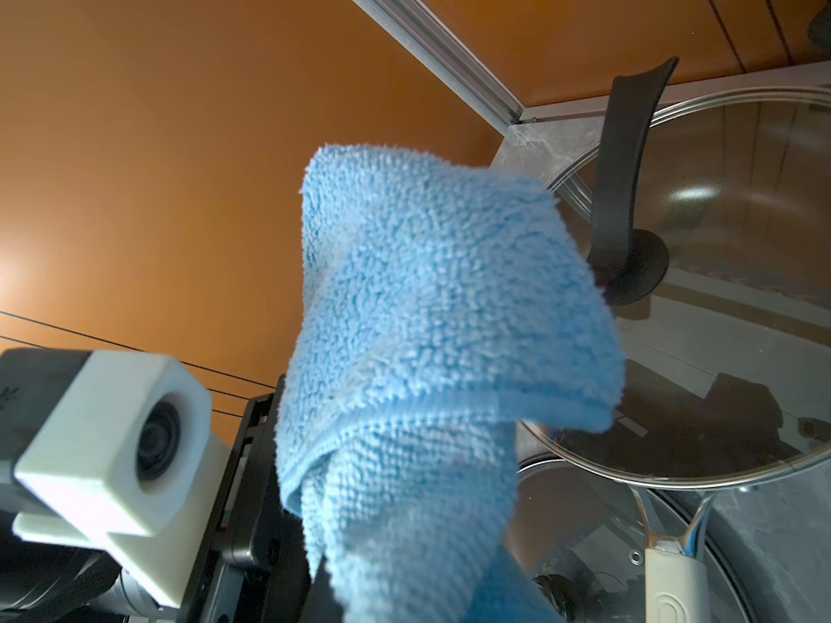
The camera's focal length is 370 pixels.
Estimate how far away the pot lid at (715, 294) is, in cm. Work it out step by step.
Actual size: about 28.4 cm
Edge pixels: (715, 94), (715, 487)
Size in the image = 487 - 94 = 393 px
Distance = focal length * actual size / size in the image = 370 * 28.4 / 393 = 26.7 cm
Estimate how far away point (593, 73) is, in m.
0.511
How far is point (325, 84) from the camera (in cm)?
57.9
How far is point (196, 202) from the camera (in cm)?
57.0
